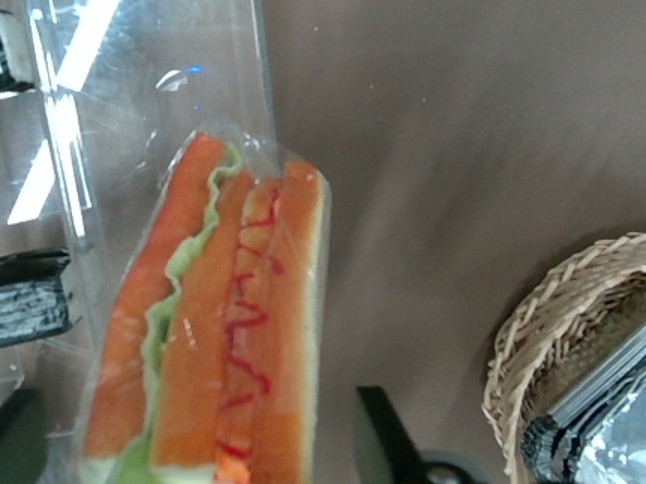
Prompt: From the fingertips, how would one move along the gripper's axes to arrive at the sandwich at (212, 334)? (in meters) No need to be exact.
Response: 0.00 m to the right; 0.03 m up; 0.02 m back.

